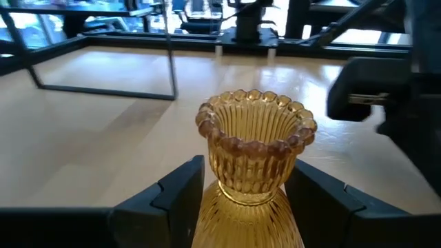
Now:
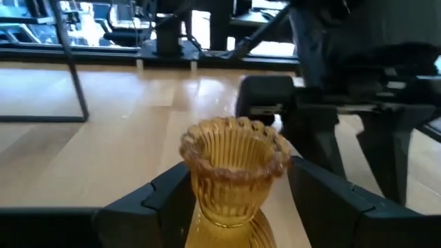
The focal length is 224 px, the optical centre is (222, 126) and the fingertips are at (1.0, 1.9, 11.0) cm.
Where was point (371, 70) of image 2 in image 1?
out of view
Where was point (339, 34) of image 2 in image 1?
out of view
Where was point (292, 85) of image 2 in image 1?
[409, 71]
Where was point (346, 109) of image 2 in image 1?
out of view
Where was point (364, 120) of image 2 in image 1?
out of view
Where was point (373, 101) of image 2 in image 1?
out of view
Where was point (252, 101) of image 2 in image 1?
[356, 88]
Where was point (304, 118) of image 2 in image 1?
[420, 111]
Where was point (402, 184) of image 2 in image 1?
out of view
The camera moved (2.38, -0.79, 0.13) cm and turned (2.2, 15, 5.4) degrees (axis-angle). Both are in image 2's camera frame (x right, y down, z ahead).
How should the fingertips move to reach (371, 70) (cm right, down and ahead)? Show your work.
Match in image 1: out of view, so can't triangulate
Depth: about 17.9 cm
Right of the camera = (x - centre x) * depth / focal length = (371 - 222) * 17.9 / 224 = 11.9 cm
Down from the camera = (y - centre y) * depth / focal length = (70 - 126) * 17.9 / 224 = -4.5 cm
Offset = (right, down, depth) - fingertips = (11.9, -4.5, 17.9) - (1.0, 1.9, 11.0) = (10.9, -6.4, 6.9) cm
Between the fingers? no
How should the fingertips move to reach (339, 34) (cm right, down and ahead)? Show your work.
Match in image 1: out of view, so can't triangulate
Depth: about 16.9 cm
Right of the camera = (x - centre x) * depth / focal length = (339 - 222) * 16.9 / 224 = 8.8 cm
Down from the camera = (y - centre y) * depth / focal length = (34 - 126) * 16.9 / 224 = -6.9 cm
Offset = (right, down, depth) - fingertips = (8.8, -6.9, 16.9) - (1.0, 1.9, 11.0) = (7.8, -8.8, 5.9) cm
Between the fingers? no
